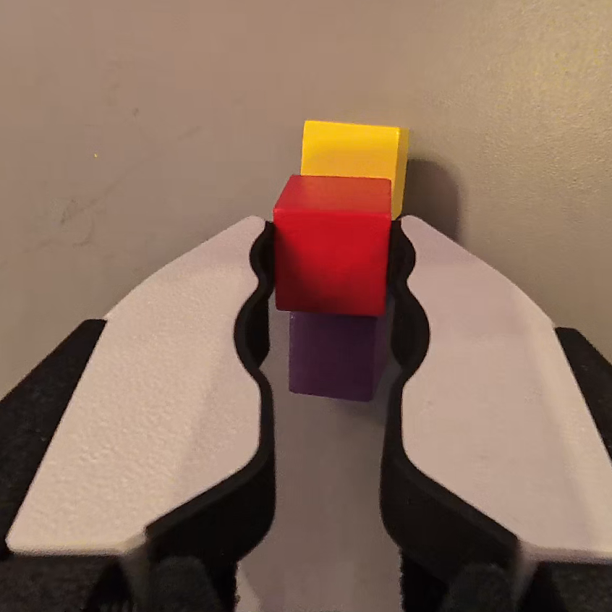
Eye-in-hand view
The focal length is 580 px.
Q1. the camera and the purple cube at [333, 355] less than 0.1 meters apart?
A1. no

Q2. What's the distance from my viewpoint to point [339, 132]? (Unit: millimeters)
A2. 144 millimeters

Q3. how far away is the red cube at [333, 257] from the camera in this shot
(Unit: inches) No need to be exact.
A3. 5 inches

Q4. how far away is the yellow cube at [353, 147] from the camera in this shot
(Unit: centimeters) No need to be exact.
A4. 14 centimeters

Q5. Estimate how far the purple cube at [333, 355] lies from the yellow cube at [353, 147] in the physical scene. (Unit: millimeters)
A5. 54 millimeters

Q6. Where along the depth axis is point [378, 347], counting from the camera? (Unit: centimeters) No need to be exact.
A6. 16 centimeters

